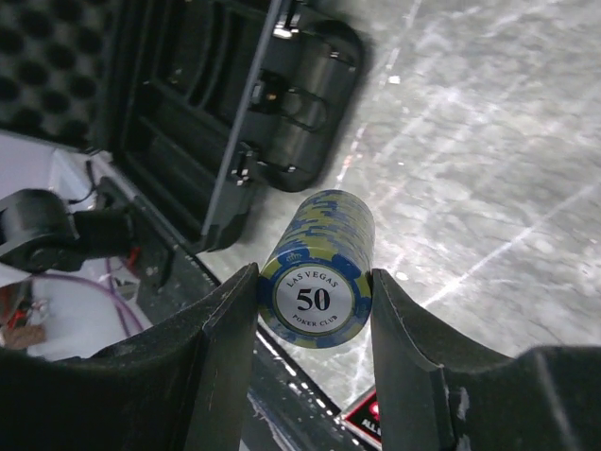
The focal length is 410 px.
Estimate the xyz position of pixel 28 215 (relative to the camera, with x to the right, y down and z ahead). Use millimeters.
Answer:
(-284, -11, 449)

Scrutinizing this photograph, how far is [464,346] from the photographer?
0.07m

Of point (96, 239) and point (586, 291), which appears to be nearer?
point (586, 291)

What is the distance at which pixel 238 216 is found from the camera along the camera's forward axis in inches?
15.20

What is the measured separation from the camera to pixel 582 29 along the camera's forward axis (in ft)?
0.69

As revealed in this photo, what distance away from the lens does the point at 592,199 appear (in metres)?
0.21

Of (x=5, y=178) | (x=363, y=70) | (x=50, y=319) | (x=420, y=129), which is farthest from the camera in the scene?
(x=50, y=319)

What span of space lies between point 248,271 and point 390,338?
0.06 m

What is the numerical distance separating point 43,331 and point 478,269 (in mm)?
870

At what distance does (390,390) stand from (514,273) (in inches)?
7.37

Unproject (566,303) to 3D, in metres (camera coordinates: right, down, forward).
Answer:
(0.154, 0.045, 0.226)

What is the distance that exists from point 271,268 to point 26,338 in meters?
0.89

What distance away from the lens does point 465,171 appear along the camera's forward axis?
261 mm

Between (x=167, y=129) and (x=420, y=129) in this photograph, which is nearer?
(x=420, y=129)

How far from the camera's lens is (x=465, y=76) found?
0.26 meters

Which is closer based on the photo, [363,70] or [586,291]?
[586,291]

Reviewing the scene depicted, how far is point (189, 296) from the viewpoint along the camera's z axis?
487 mm

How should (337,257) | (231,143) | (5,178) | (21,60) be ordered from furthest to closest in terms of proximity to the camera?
(5,178) → (21,60) → (231,143) → (337,257)

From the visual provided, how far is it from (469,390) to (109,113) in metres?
0.51

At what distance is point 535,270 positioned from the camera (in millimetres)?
236

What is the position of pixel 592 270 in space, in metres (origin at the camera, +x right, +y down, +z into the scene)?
(0.163, 0.025, 0.216)

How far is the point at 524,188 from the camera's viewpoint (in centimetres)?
23.7

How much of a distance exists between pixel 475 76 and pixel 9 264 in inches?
18.55
